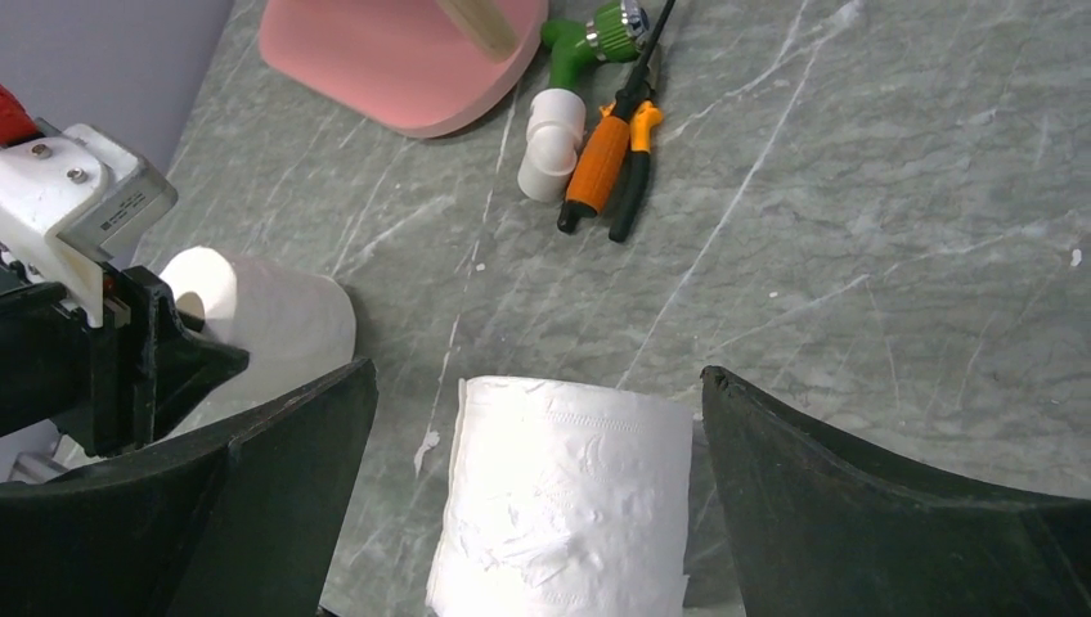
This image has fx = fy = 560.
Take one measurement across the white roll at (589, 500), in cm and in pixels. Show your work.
Physical size ≈ 10.3 cm
Endpoints: (449, 495), (685, 504)
Size in pixels = √((685 − 449)² + (504 − 495)²) = 236 px
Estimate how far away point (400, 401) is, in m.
0.406
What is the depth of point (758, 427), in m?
0.106
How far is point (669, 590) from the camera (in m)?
0.232
